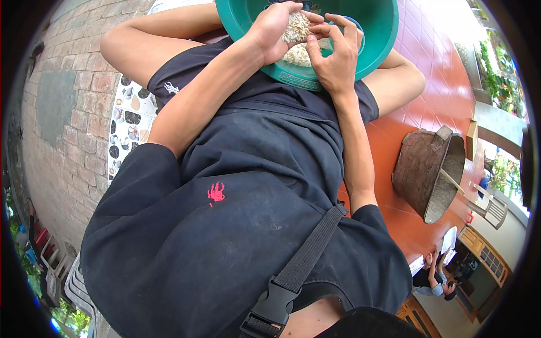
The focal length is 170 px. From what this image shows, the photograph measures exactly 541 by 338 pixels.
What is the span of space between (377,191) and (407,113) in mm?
326

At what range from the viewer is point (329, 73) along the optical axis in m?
0.225

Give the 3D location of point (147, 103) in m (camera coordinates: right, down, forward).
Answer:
(-0.428, -0.227, 0.467)

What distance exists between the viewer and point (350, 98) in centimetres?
24.8

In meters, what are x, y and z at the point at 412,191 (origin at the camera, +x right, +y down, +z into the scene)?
(0.489, 0.079, 0.436)

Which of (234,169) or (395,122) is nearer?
(234,169)

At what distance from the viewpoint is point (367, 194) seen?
12.81 inches

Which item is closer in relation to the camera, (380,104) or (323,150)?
(323,150)

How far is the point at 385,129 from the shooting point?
472 mm

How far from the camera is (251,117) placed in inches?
9.41

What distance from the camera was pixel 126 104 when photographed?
44.4 centimetres

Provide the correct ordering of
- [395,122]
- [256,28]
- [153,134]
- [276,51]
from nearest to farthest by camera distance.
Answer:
[256,28] → [276,51] → [153,134] → [395,122]

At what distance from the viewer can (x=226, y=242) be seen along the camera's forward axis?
0.472 ft

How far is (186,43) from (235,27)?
14.4cm

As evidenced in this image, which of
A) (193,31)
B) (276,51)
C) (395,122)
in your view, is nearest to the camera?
(276,51)

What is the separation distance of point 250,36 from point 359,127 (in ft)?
0.776

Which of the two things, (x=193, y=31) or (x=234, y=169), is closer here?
(x=234, y=169)

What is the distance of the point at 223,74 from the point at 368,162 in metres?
0.309

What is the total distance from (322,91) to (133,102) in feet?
2.021

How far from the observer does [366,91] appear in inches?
11.97

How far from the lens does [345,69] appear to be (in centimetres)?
21.4

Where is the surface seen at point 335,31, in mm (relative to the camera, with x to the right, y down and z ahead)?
(100, -208, 186)

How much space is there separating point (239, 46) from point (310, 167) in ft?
0.666
